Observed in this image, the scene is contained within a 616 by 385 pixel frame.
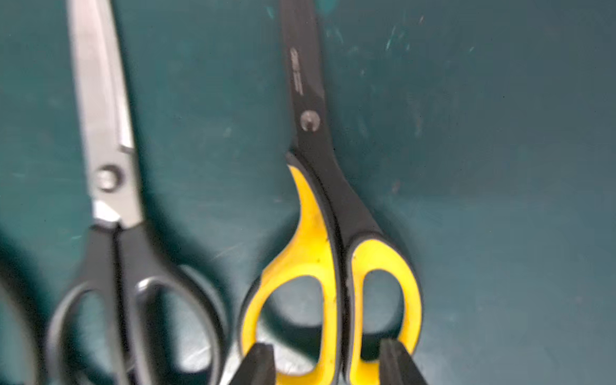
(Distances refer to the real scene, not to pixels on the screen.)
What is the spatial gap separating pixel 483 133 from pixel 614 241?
0.068 m

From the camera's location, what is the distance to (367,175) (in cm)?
13.9

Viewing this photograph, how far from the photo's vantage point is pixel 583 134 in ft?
0.452

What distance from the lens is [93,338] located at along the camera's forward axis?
0.487 ft

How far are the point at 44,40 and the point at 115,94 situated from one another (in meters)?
0.035

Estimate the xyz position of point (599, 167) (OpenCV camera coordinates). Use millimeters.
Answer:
(115, -10, 140)

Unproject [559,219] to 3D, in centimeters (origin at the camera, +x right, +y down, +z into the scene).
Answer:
(10.1, 1.0, 14.2)

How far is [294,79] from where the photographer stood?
0.426ft

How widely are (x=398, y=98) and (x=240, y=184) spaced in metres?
0.069

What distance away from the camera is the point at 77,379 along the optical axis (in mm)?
147

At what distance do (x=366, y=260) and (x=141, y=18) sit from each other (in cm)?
12.0

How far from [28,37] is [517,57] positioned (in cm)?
18.7

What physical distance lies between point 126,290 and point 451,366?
0.433 ft

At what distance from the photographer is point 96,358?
0.491 ft

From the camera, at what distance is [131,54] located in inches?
5.23

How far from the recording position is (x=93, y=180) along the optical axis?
13.1cm

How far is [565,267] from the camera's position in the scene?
145mm

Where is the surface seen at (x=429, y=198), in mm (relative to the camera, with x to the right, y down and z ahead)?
(48, 2, 141)
